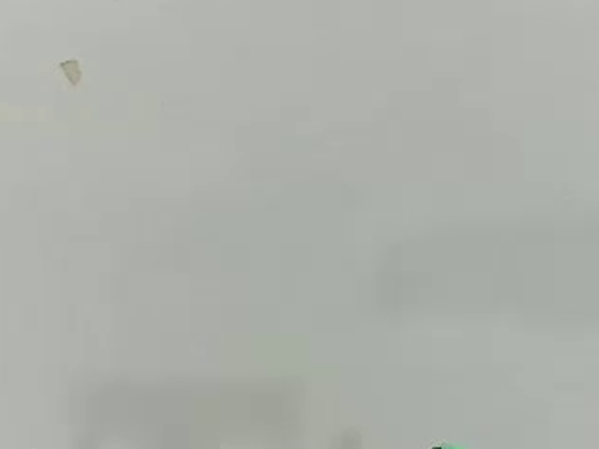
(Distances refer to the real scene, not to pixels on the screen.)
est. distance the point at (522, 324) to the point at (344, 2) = 14.6 centimetres
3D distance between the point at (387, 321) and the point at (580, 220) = 8.6 centimetres
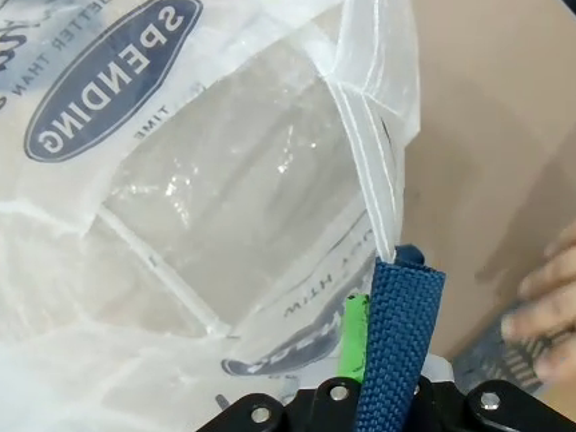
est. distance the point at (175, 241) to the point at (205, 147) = 7.9 centimetres
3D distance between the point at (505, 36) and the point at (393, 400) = 35.1 centimetres
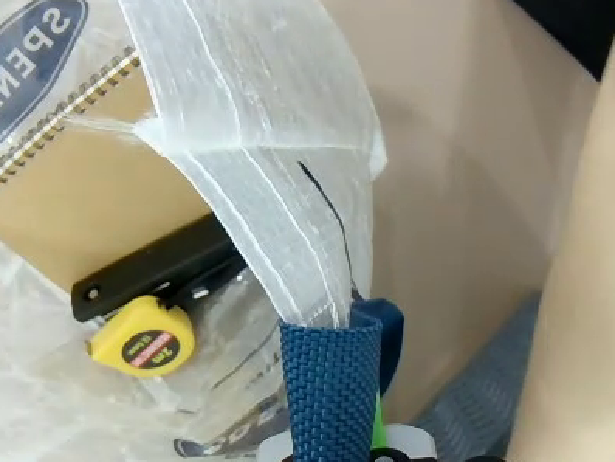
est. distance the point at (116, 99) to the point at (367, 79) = 17.6 centimetres
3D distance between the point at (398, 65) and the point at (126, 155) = 19.7 centimetres
